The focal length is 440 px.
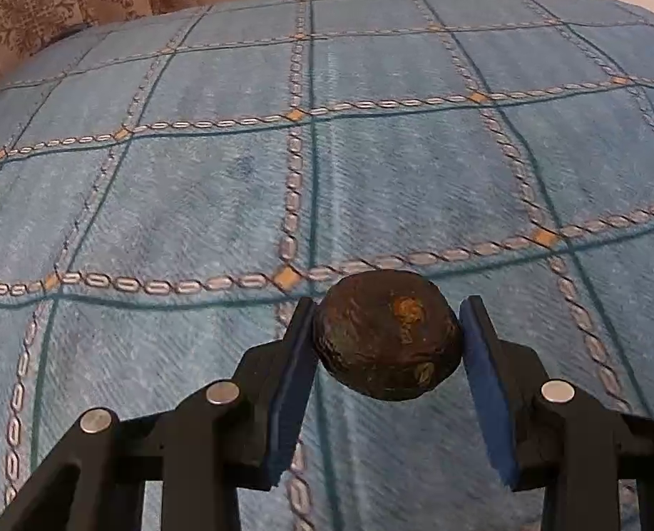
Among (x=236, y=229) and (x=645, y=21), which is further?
(x=645, y=21)

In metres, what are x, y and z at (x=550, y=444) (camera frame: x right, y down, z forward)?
(0.040, 0.035, 0.070)

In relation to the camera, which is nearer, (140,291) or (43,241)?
(140,291)

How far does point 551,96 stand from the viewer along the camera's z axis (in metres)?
0.266

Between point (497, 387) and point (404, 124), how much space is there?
0.213m

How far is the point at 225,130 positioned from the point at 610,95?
0.923ft

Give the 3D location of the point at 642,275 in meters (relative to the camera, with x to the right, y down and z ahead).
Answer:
(0.151, 0.011, 0.173)

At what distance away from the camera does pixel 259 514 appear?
0.138m

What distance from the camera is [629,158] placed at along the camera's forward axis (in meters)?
0.219

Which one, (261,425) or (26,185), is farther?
(26,185)

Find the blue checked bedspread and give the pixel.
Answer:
(395, 126)

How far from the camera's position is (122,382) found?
17.1cm

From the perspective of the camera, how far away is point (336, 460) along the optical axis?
0.148 meters

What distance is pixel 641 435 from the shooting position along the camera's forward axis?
0.213ft

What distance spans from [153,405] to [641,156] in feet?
0.991

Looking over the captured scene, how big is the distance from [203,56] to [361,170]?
0.207 metres

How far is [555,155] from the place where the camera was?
0.756 feet

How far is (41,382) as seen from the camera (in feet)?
0.547
